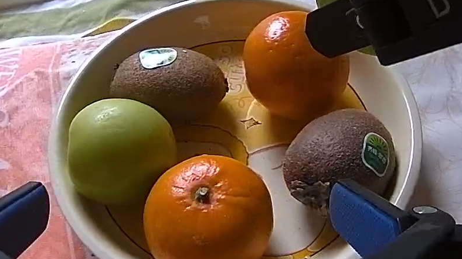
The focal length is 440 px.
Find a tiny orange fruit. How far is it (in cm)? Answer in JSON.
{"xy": [207, 211], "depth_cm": 17.3}
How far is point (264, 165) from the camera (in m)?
0.235
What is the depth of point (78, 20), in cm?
66.4
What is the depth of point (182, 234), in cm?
17.2
